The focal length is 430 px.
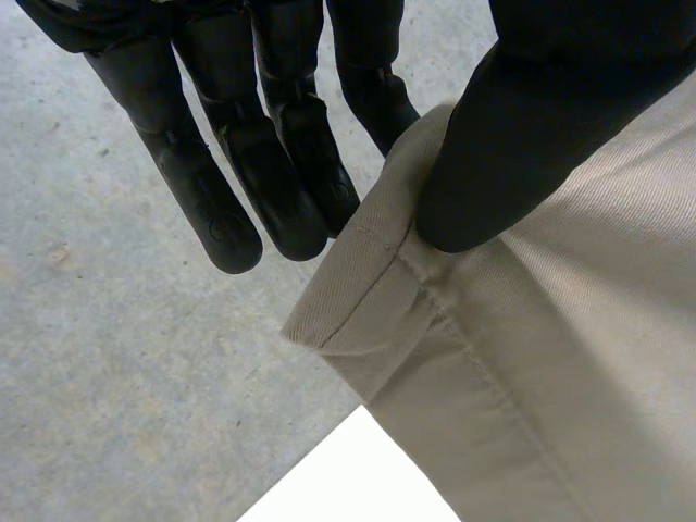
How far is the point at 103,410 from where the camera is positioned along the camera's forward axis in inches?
20.54

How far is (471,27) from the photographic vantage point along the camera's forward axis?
2.539ft

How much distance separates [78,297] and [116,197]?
13.3 centimetres

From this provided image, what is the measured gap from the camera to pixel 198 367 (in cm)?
56.5

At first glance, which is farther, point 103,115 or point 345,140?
point 345,140

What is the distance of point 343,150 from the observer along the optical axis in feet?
2.178

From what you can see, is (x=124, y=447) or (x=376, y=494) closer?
(x=376, y=494)

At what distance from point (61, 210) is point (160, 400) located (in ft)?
0.876

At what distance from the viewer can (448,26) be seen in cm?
75.5

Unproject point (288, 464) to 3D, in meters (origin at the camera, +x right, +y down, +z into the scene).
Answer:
(-0.085, 0.283, 0.600)

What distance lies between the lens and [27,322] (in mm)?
499

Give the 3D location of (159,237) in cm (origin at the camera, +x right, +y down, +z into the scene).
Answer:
(-24.9, -3.5, 55.8)

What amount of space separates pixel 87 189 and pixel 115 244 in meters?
0.075

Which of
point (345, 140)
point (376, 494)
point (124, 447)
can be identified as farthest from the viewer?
point (345, 140)

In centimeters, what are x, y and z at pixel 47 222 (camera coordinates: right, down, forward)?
(-36.6, -5.1, 51.3)

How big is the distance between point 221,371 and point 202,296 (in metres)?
0.105

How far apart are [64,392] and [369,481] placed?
0.376m

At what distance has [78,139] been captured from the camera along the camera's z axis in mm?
531

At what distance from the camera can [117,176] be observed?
0.545m

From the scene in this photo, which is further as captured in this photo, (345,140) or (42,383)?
(345,140)

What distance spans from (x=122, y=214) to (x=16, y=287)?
0.143m

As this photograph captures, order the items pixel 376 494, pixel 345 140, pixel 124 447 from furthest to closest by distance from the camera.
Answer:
1. pixel 345 140
2. pixel 124 447
3. pixel 376 494

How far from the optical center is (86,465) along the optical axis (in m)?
0.511
